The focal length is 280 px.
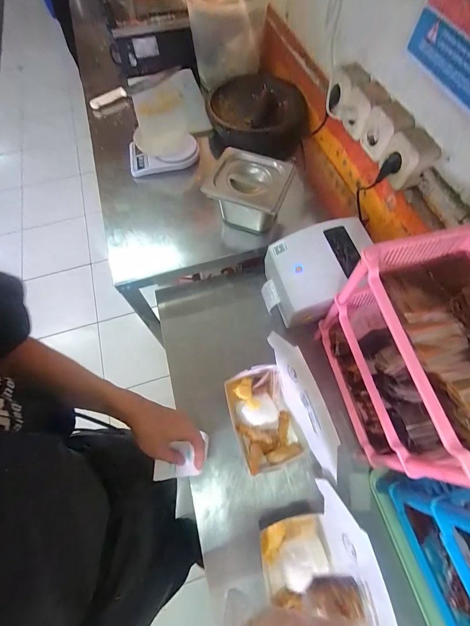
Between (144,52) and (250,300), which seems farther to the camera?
(144,52)

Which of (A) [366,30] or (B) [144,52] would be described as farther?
(B) [144,52]

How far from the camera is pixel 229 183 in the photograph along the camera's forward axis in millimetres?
677

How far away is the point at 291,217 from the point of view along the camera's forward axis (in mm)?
885

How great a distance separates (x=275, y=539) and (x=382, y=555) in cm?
34.6

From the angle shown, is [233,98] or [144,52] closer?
[233,98]

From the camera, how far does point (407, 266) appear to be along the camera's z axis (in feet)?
1.407

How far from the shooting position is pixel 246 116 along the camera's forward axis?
87.7cm

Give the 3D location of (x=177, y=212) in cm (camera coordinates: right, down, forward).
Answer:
(-16.0, -27.8, 78.2)

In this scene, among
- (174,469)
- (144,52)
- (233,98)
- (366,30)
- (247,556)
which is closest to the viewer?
(174,469)

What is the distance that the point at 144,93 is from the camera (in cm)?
100.5

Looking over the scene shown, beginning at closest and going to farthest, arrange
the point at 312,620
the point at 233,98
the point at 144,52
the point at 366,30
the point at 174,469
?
the point at 312,620 → the point at 174,469 → the point at 366,30 → the point at 233,98 → the point at 144,52

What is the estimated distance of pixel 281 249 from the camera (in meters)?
0.629

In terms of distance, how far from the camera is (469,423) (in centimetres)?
30.6

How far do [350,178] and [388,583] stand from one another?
0.976 metres

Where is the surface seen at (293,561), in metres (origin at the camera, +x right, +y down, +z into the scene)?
(0.103, 0.435, 0.494)

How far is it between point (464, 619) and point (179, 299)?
0.810 meters

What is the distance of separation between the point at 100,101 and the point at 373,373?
1.211 metres

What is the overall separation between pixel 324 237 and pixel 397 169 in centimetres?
17.8

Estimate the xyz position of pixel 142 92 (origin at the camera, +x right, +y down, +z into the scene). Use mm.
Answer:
(-328, -786, 1004)

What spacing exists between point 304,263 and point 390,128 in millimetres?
289

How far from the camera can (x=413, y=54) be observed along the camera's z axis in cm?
50.7

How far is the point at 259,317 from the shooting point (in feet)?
2.414
